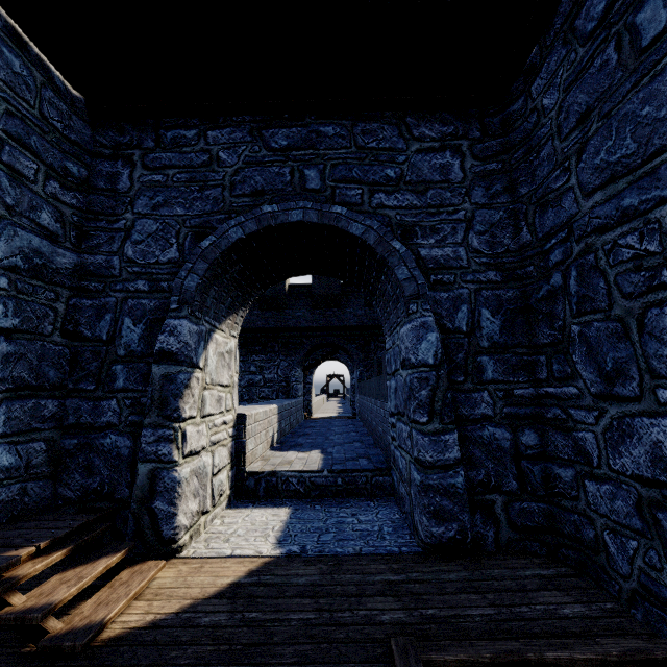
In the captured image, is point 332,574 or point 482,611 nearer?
point 482,611

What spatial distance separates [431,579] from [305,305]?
44.5ft

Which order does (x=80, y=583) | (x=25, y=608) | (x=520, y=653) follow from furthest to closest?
(x=80, y=583) > (x=25, y=608) > (x=520, y=653)

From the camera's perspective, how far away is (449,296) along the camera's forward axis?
437 centimetres

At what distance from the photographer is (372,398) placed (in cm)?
925

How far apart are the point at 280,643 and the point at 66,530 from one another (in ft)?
7.49

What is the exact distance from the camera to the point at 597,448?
10.7 ft

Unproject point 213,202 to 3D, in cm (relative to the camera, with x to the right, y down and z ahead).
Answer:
(-167, -182, 464)

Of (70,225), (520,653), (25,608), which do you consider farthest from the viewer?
(70,225)

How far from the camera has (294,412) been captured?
41.6 feet

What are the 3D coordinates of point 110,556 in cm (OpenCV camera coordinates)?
(-219, 219, 328)

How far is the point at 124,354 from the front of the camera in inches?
170

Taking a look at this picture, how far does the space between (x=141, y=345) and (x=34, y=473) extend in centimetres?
177

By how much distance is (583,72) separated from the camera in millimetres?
3334

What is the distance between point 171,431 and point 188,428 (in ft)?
0.84

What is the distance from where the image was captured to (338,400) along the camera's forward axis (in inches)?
2195

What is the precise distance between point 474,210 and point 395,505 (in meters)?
4.65

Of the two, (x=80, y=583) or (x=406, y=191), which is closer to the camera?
(x=80, y=583)

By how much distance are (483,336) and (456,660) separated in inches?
125

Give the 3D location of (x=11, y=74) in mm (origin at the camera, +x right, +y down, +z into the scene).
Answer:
(-3517, -2833, 3648)

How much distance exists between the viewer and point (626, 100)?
9.34 feet

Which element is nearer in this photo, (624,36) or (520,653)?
(520,653)

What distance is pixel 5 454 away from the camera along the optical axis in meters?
3.48
